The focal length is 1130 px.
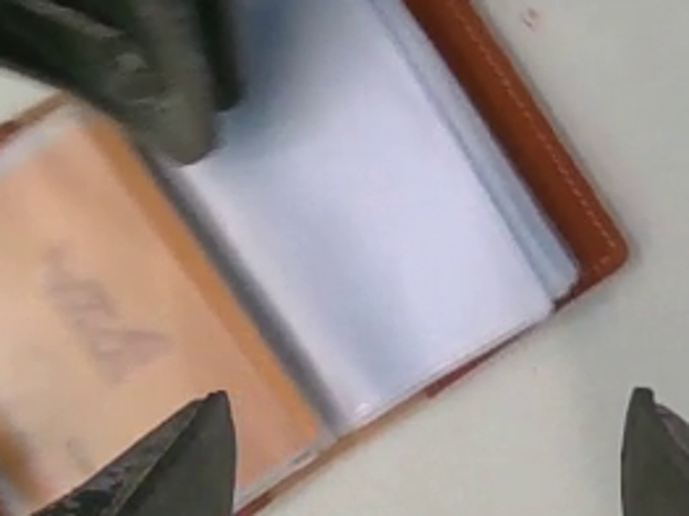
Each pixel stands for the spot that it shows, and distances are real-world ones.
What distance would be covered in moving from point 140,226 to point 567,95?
10.2cm

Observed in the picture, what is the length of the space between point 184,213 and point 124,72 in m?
0.050

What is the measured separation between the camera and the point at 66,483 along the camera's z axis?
0.265 meters

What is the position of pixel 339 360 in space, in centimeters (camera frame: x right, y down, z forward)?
(-0.1, 2.4, 26.3)

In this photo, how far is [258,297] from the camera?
0.264 meters

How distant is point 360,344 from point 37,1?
0.344ft

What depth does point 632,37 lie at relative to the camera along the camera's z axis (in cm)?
25.9

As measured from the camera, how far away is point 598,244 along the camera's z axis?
0.851 feet

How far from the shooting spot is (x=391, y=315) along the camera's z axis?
0.861 ft

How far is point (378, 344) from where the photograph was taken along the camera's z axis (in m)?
0.263

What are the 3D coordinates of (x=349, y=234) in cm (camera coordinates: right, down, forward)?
(0.2, -0.5, 26.2)

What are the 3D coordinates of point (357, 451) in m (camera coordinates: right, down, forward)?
(0.004, 0.046, 0.264)

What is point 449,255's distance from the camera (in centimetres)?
26.1

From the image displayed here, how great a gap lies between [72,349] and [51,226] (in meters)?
0.028

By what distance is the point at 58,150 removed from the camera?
25.9 centimetres

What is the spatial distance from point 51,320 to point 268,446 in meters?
0.057

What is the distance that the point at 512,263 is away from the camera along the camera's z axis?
261mm
